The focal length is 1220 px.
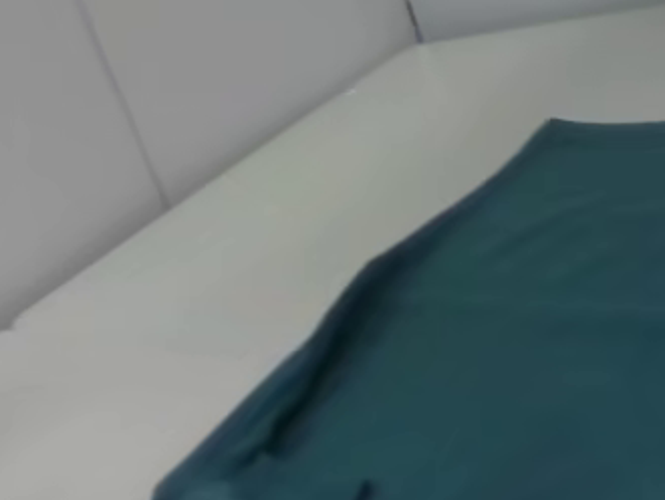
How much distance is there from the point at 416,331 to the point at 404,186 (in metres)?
0.27

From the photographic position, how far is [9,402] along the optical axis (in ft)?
2.87

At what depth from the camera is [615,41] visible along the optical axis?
112.3 centimetres

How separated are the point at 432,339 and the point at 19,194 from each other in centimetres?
49.6

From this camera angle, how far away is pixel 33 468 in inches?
30.01

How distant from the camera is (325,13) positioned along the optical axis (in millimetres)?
1313

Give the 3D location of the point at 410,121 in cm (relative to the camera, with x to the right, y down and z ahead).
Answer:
(7.2, -11.9, 113.7)

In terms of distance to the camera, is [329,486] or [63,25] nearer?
[329,486]

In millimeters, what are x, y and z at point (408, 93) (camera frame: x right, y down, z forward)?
(76, -157, 1226)

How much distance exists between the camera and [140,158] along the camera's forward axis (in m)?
1.16

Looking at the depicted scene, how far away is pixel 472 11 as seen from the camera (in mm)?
1331

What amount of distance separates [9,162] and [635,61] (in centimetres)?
54.6

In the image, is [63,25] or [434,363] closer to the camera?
[434,363]

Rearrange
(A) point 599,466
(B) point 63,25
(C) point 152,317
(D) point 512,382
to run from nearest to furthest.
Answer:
(A) point 599,466
(D) point 512,382
(C) point 152,317
(B) point 63,25

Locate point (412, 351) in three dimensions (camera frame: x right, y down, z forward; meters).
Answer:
(0.046, 0.059, 0.713)

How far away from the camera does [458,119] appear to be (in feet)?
3.55

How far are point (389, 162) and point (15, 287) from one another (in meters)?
0.35

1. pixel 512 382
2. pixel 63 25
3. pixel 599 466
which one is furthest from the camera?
pixel 63 25

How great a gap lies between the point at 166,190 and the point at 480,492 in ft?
2.24

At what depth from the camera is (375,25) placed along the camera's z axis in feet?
4.48

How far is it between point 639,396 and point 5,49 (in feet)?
2.21

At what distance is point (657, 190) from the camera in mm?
793

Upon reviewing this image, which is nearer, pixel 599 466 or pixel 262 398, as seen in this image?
pixel 599 466
